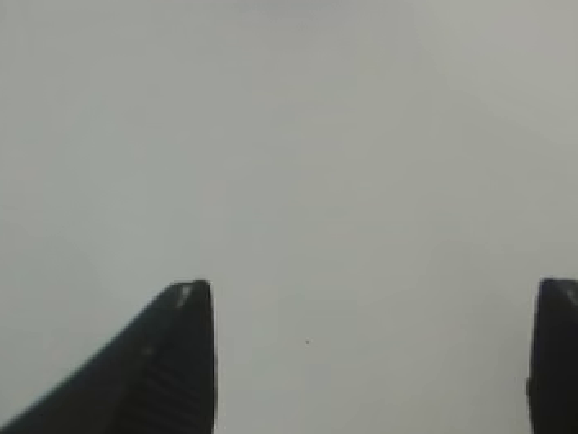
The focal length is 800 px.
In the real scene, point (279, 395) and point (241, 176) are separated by 4.5 inches, point to point.
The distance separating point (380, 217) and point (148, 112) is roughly 5.6 inches.
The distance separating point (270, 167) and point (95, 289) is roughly 4.0 inches.
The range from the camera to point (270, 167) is 16.4 inches.
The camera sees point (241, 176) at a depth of 16.3 inches.
